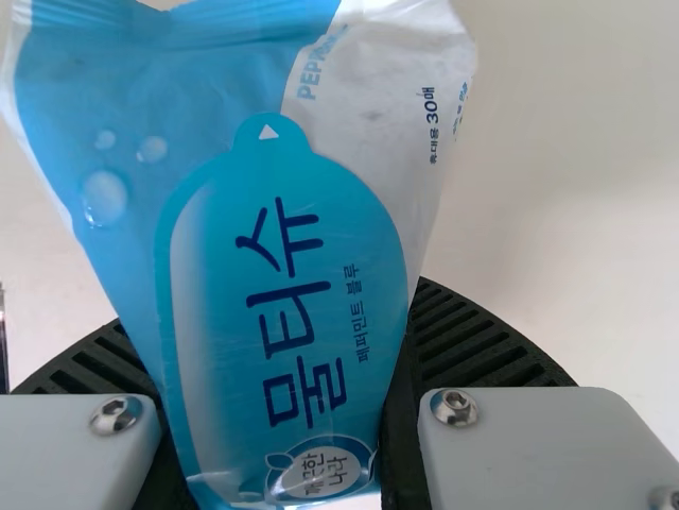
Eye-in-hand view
Prompt: Okay, the spot at (x=56, y=372) versus the spot at (x=633, y=32): which one's closer to the camera?
Response: the spot at (x=56, y=372)

Prompt: Find the distance between the spot at (x=514, y=199) and the camera. Use millimetres. No need to be exact.
Response: 170 millimetres

Prompt: Would the spot at (x=593, y=156) be more than 100 millimetres from the camera in this shot? (Y/N)
Response: Y

Prompt: What distance is there between the spot at (x=514, y=199) and the spot at (x=593, y=156)? Use millimetres. No need to be exact.
Response: 36 millimetres

Prompt: In this photo, does the spot at (x=599, y=335) lie less than 300 millimetres from the point the shot was taken from? (Y/N)
Response: Y

